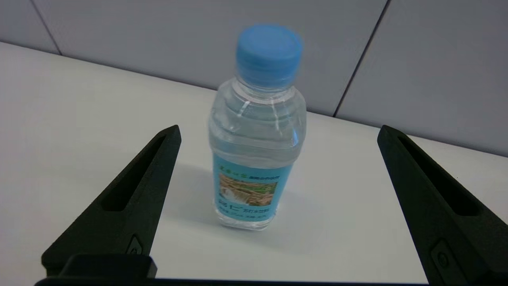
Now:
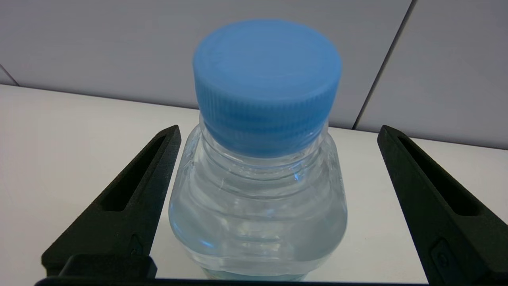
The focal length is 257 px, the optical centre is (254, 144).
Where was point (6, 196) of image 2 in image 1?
[52, 139]
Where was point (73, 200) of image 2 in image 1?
[103, 147]
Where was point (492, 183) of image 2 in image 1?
hidden
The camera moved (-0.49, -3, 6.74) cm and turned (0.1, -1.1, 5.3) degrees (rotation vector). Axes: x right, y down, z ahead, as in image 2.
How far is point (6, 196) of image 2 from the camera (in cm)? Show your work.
Match in image 1: (52, 139)
Lens distortion: small
Corrected for the turn = (52, 139) rotated by (-0.1, 1.1, -5.3) degrees = (60, 158)
Shift in x = 60 - 6 = 54 px
Pixels from centre = 60 - 254 = -194 px
Depth = (focal length × move right - pixels from centre × move ahead) / shift = (257 × (-0.49) - (-194) × 6.74) / 54 = (-125.93 - (-1307.56)) / 54 = 1181.63 / 54 = 21.9 cm
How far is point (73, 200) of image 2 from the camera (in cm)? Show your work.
Match in image 1: (103, 147)
Lens distortion: small
Corrected for the turn = (103, 147) rotated by (-0.1, 1.1, -5.3) degrees = (110, 161)
Shift in y = 161 - 200 = -39 px
Pixels from centre = 161 - 144 = 17 px
Depth = (focal length × move down - pixels from centre × move ahead) / shift = (257 × (-3) - 17 × 6.74) / (-39) = (-771 - 114.58) / (-39) = -885.58 / (-39) = 22.7 cm
